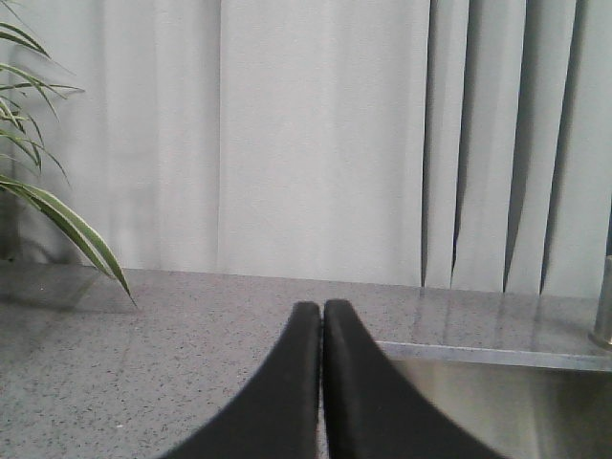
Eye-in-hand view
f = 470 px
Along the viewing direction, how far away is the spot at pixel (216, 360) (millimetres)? 407 mm.
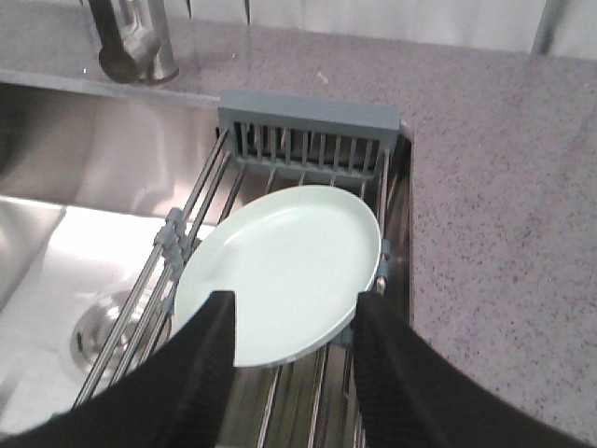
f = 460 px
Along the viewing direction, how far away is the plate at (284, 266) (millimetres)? 377 mm.
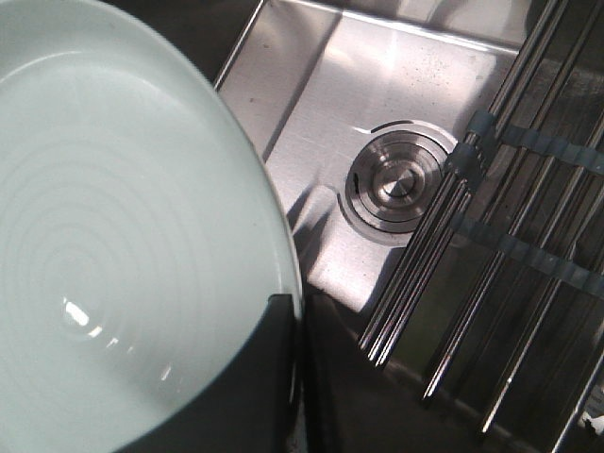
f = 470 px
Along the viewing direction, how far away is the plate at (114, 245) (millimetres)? 140 mm.
